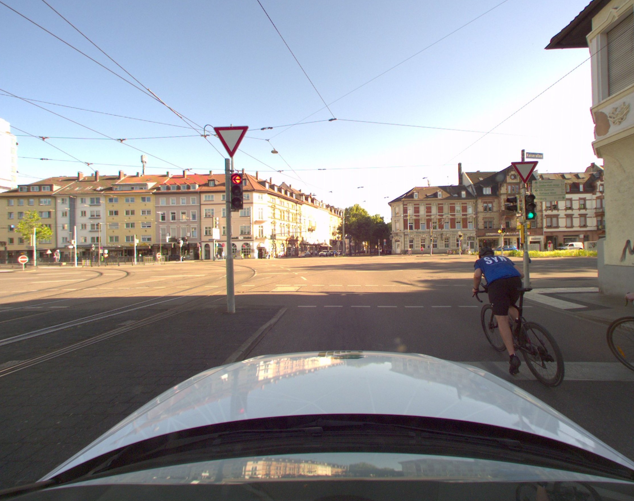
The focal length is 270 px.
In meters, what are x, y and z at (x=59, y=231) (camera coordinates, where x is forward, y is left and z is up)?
(62.97, 54.54, 4.07)

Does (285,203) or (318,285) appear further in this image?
(285,203)

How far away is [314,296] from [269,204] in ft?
183

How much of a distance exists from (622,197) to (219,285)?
522 inches

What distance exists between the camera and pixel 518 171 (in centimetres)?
853

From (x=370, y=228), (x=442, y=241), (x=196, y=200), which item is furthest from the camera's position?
(x=370, y=228)

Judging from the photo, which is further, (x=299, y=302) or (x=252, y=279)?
(x=252, y=279)

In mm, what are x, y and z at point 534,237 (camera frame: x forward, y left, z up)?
(53638, -45318, 2581)

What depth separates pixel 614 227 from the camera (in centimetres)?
671

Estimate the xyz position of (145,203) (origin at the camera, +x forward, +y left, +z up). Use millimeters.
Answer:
(61272, 36030, 9879)

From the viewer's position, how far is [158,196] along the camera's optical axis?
6096 centimetres

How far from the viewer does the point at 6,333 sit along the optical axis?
5337 mm

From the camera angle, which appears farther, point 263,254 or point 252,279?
point 263,254

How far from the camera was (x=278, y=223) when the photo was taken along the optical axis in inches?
2563

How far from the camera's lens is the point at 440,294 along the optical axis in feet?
27.4

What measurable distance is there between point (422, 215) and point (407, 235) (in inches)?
201

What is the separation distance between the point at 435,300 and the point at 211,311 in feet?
19.0

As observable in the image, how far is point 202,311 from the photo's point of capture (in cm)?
661

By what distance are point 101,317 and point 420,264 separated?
1988 cm

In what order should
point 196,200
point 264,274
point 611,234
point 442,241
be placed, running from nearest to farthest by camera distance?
1. point 611,234
2. point 264,274
3. point 442,241
4. point 196,200

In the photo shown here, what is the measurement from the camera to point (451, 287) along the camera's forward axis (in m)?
9.82

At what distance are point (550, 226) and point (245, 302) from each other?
223 ft

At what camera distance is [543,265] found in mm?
17568
